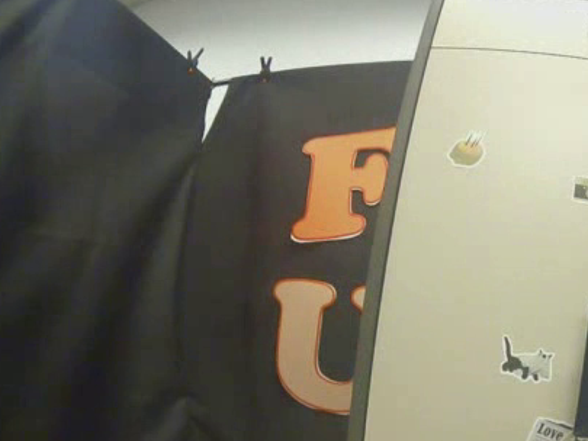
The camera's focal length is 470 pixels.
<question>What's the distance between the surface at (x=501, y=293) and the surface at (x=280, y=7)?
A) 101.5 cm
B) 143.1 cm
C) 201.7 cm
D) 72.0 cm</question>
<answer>B)</answer>
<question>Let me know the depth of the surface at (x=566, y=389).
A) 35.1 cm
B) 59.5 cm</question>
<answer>A)</answer>
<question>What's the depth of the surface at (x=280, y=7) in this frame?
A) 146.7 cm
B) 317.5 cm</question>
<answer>A)</answer>
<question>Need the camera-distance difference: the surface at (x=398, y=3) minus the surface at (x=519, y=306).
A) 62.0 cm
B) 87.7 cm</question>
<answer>B)</answer>
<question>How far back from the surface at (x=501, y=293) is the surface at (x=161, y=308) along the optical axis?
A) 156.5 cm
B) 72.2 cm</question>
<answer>B)</answer>
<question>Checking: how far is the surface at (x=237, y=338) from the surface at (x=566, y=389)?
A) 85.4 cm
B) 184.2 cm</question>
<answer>A)</answer>
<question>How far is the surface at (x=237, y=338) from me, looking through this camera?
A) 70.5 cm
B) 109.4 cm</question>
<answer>B)</answer>
